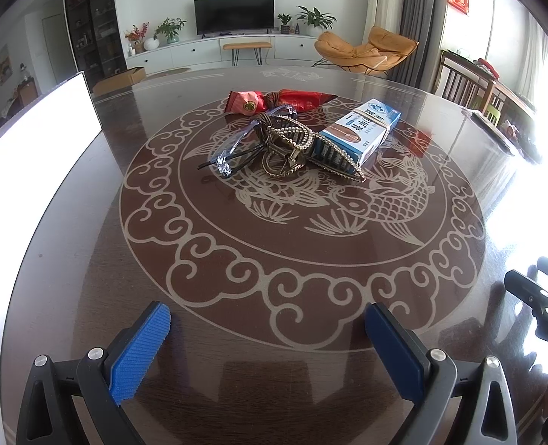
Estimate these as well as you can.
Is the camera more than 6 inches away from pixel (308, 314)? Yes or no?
no
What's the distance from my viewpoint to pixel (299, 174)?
The depth is 7.2 inches.
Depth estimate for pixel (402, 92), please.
Pixel (402, 92) sits about 15.3 inches away.
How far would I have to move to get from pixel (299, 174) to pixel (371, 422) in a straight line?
Best guess: 6.9 inches.
